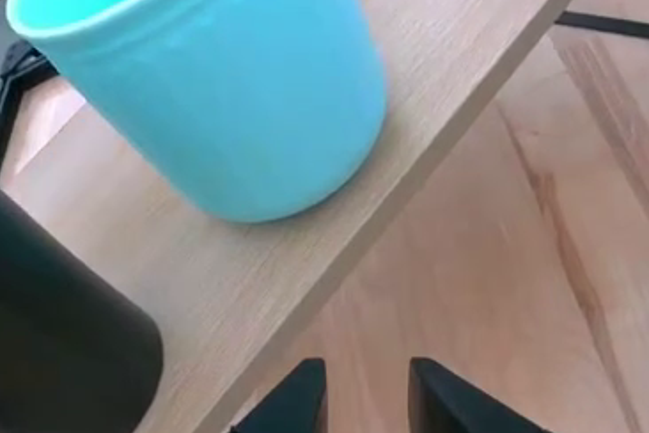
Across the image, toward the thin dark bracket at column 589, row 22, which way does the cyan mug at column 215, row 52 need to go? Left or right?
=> Right.
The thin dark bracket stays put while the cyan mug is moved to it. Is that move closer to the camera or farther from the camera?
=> Farther.
